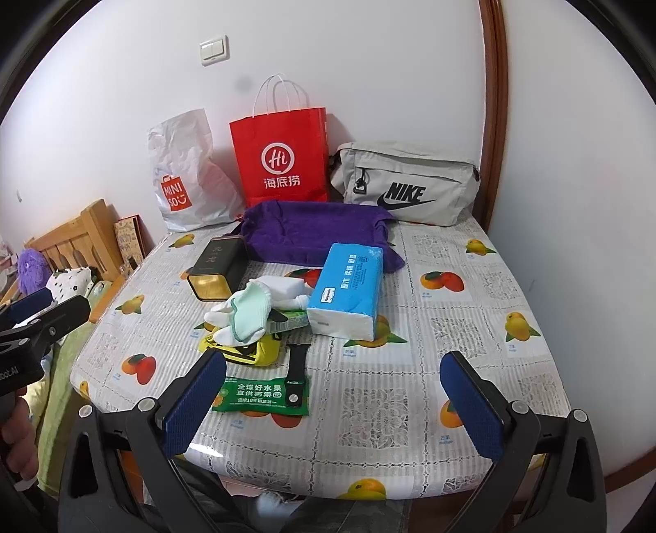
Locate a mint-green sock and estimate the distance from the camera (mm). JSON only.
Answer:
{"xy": [249, 316], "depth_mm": 306}

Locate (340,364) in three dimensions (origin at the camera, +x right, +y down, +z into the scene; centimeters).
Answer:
(0.9, 11.2, 31.8)

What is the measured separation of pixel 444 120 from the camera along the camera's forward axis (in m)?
0.582

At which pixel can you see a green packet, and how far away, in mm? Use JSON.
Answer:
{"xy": [258, 394], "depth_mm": 285}

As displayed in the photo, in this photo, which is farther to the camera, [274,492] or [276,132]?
[276,132]

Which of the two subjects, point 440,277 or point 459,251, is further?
point 459,251

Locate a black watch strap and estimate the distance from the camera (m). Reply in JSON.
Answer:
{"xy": [296, 375], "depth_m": 0.303}

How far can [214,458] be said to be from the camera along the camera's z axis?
217 mm

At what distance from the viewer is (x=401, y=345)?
1.094ft

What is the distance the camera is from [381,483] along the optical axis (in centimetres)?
19.7

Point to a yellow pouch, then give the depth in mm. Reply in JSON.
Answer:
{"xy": [250, 353], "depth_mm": 302}

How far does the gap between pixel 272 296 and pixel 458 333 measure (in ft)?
0.900

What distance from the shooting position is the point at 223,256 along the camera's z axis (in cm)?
41.8

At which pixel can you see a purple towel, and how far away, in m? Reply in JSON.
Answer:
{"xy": [316, 234], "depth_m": 0.564}

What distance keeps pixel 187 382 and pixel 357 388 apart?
24.9 centimetres

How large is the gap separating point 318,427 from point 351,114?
0.719 m

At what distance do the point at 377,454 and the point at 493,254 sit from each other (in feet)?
1.570

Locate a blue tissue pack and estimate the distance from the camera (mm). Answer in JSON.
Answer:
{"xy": [349, 287], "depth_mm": 345}

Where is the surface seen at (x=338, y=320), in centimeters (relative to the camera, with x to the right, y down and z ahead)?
(0.7, 5.4, 32.9)

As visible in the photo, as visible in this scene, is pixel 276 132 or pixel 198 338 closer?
pixel 198 338

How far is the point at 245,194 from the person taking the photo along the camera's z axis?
0.648 meters

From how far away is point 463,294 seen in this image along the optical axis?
399 millimetres

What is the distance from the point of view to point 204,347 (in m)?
0.310
